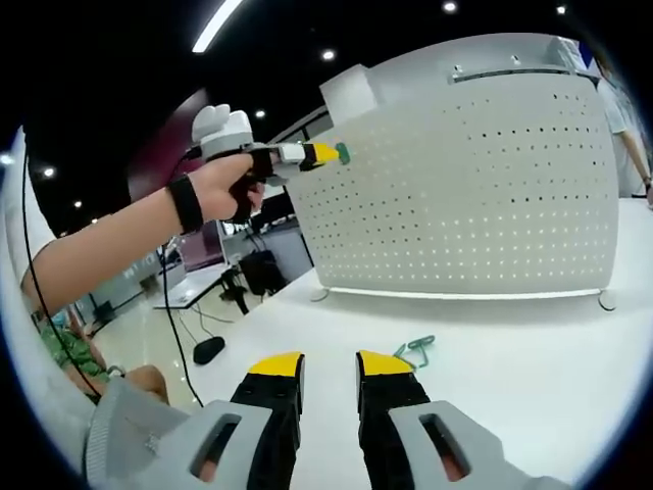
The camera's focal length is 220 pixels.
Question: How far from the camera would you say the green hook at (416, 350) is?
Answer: 28.7cm

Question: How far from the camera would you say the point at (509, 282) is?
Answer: 28.0cm

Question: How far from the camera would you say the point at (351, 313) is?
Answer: 44.8cm

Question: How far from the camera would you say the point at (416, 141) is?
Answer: 29.4cm

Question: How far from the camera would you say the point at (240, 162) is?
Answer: 21.3cm

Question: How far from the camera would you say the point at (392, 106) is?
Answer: 28.8cm

